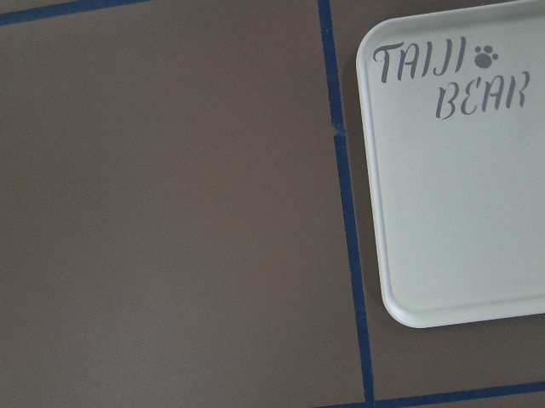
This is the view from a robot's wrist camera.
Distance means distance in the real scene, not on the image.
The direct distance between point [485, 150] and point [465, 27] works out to 0.105 meters.
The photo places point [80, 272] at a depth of 0.371 meters.
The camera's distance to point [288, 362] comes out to 0.375 meters.
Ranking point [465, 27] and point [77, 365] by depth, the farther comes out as point [77, 365].
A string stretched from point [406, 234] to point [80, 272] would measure 0.303 meters.
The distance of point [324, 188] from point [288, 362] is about 0.169 meters.
